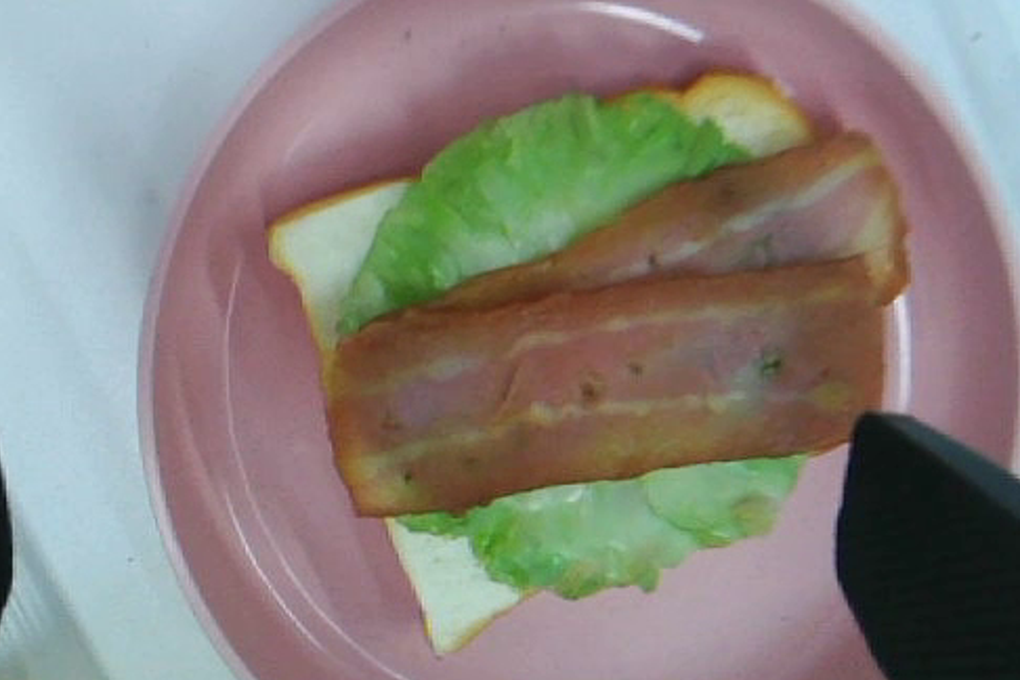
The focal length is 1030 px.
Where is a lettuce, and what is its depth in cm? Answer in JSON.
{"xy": [550, 171], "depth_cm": 23.7}
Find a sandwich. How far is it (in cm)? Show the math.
Pixel: (592, 334)
Opposite edges: (330, 430), (904, 247)
Size in the image = sqrt((904 - 330)^2 + (430 - 247)^2) = 602 px
True size: about 13.9 cm
Distance from the camera = focal length * true size / size in the image = 1030 * 13.9 / 602 = 23.8 cm
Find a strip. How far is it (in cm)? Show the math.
Pixel: (462, 408)
Opposite edges: (331, 423), (882, 349)
Size in the image = sqrt((882 - 331)^2 + (423 - 349)^2) = 556 px
True size: about 12.7 cm
Distance from the camera = focal length * true size / size in the image = 1030 * 12.7 / 556 = 23.5 cm
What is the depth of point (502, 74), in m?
0.261
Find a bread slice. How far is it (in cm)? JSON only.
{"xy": [317, 244], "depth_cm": 23.8}
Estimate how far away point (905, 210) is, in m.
0.254
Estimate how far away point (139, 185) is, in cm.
25.9
